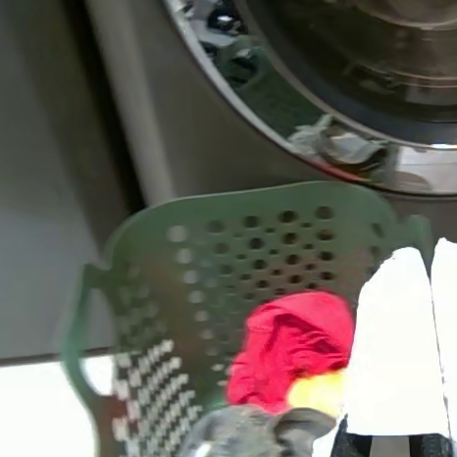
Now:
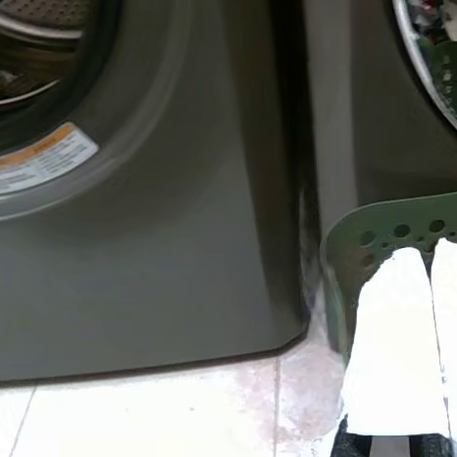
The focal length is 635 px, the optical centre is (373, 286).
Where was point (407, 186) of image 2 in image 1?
[224, 182]
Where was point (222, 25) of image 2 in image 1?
[7, 19]
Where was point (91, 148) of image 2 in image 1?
out of view
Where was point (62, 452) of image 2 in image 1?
out of view
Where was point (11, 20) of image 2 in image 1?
out of view
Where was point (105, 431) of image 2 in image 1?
out of view
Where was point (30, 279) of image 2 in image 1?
out of view
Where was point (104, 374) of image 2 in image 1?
out of view
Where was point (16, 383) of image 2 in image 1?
out of view
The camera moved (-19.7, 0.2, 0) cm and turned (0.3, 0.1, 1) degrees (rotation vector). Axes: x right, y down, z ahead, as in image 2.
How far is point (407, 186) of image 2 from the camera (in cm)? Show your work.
Match in image 1: (224, 182)
Lens distortion: small
With the camera's turn undone = (224, 182) rotated by (-0.3, -0.1, -1) degrees = (221, 188)
Shift in x = 221 − 407 = -186 px
Pixels from centre = 221 − 373 = -152 px
Depth = (focal length × move right − pixels from centre × move ahead) ÷ shift = (635 × (-19.7) − (-152) × 0) ÷ (-186) = (-12509.5 − 0) ÷ (-186) = -12509.5 ÷ (-186) = 67.3 cm
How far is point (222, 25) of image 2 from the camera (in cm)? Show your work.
Match in image 1: (7, 19)
Lens distortion: small
With the camera's turn undone = (7, 19) rotated by (-0.3, -0.1, -1) degrees = (2, 29)
Shift in x = 2 − 222 = -220 px
Pixels from centre = 2 − 373 = -371 px
Depth = (focal length × move right − pixels from centre × move ahead) ÷ shift = (635 × (-19.7) − (-371) × 0) ÷ (-220) = (-12509.5 − 0) ÷ (-220) = -12509.5 ÷ (-220) = 56.9 cm
